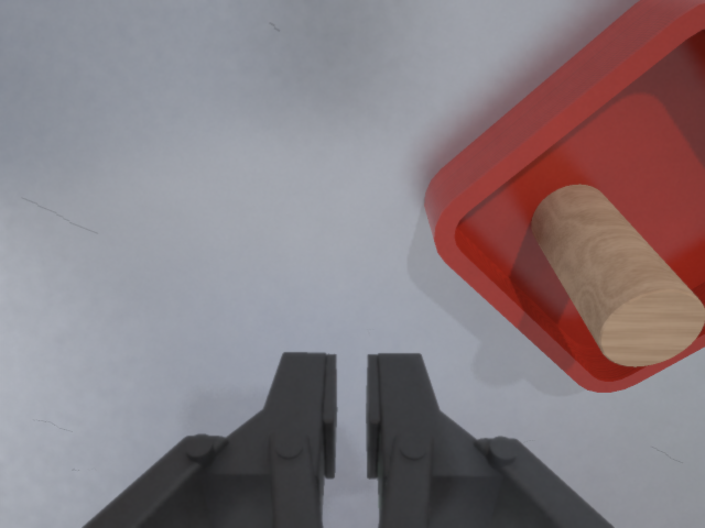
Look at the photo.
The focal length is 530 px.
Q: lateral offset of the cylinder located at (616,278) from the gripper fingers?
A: Right 8.4 centimetres
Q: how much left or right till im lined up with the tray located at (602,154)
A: Right 9.8 centimetres
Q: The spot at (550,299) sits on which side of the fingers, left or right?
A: Right
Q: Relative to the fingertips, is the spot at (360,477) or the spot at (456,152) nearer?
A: The spot at (456,152)
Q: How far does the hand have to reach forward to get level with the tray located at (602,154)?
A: 11.7 centimetres
